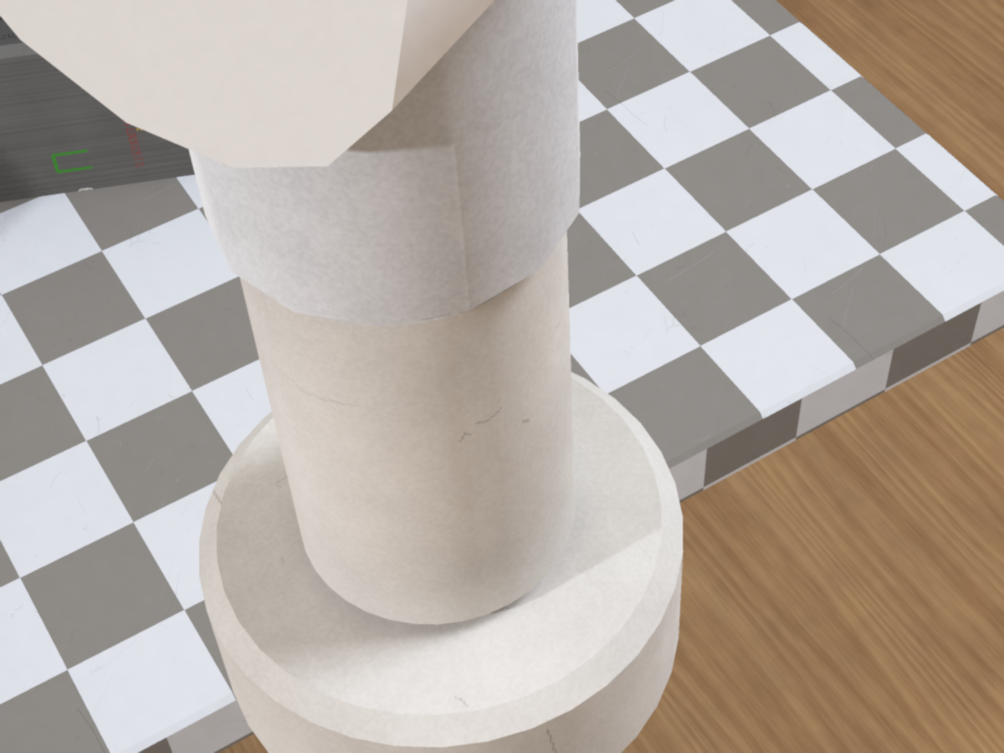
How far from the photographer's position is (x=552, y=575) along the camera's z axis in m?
0.294

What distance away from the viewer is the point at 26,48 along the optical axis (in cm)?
66.2

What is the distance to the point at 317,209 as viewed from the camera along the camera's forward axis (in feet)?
0.696

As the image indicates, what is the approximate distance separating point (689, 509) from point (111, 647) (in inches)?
46.81

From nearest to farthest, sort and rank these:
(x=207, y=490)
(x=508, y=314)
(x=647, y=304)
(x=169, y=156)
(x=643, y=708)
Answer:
(x=508, y=314)
(x=643, y=708)
(x=207, y=490)
(x=647, y=304)
(x=169, y=156)

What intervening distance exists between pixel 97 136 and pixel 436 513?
18.58 inches

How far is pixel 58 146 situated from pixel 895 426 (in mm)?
1235

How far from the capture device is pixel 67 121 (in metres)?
0.687

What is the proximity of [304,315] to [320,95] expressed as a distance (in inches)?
2.42

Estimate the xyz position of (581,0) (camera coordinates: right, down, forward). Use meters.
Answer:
(0.035, -0.166, 0.779)

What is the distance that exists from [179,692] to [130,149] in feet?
0.782

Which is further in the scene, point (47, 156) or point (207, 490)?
point (47, 156)

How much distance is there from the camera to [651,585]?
293 millimetres

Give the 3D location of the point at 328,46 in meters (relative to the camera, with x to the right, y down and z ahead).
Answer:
(-0.017, -0.032, 0.169)

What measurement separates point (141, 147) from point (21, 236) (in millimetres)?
59

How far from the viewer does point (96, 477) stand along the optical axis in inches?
24.59

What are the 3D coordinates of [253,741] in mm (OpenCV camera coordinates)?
(-223, 328, 1587)

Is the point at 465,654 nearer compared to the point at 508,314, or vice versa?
the point at 508,314

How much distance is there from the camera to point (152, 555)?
603 mm

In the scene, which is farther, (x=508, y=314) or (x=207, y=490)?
(x=207, y=490)

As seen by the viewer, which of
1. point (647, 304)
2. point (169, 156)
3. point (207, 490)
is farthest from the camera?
point (169, 156)

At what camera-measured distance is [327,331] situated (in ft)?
0.766

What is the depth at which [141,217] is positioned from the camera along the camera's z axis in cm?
70.5
